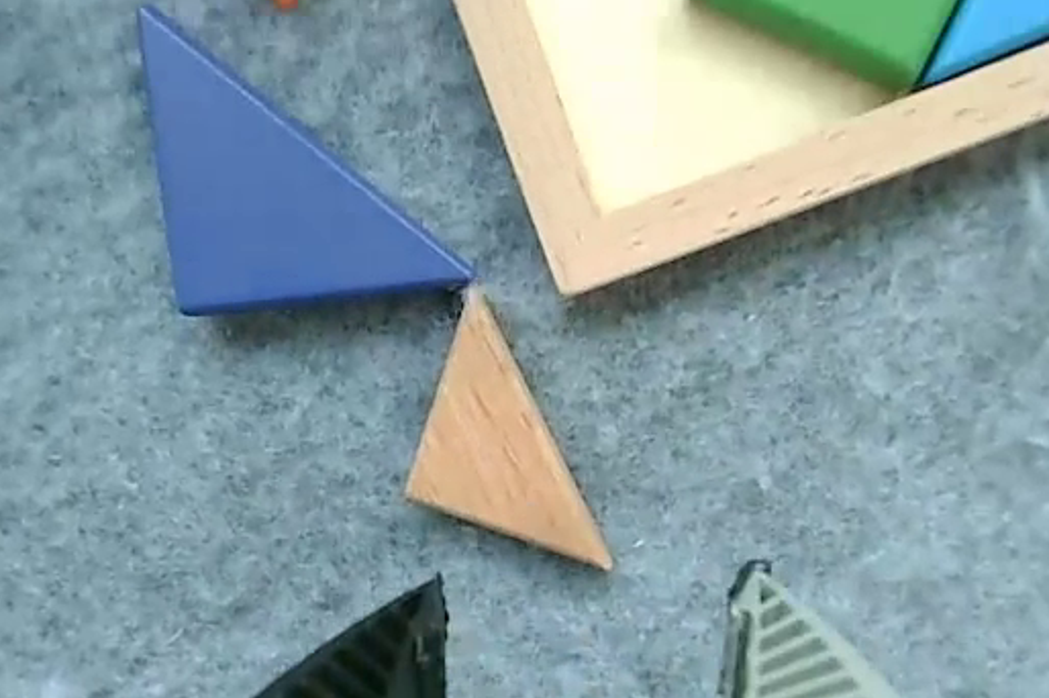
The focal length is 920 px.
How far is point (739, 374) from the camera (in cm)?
14.5
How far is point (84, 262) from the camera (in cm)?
15.6
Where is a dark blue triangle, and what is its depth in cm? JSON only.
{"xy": [260, 188], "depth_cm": 14.1}
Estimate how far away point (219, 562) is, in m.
0.160
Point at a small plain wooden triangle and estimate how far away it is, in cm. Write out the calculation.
Position in the image: (494, 441)
Opposite edges: (405, 495), (548, 425)
Apparent span = sqrt((548 - 405)**2 + (495 - 425)**2) = 159 px
Real span ~ 2.7 cm
Depth = focal length * real span / apparent span = 920 * 2.7 / 159 = 15.6 cm
